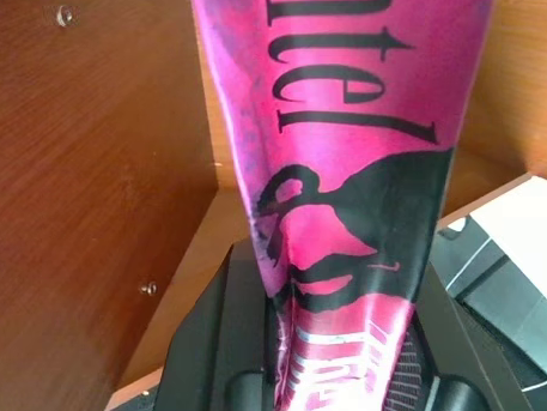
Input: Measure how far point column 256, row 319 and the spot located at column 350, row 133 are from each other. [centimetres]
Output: 2.9
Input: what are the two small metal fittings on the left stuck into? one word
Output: Panel
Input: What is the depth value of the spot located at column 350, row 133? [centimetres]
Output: 5.7
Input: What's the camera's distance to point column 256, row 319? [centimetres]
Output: 6.6
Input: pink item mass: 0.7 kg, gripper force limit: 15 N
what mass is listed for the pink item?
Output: 0.7 kg
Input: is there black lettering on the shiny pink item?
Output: Yes, there's large black lettering on it.
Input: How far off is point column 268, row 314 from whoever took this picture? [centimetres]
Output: 6.8
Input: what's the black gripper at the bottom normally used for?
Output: It's used for grabbing and holding objects.
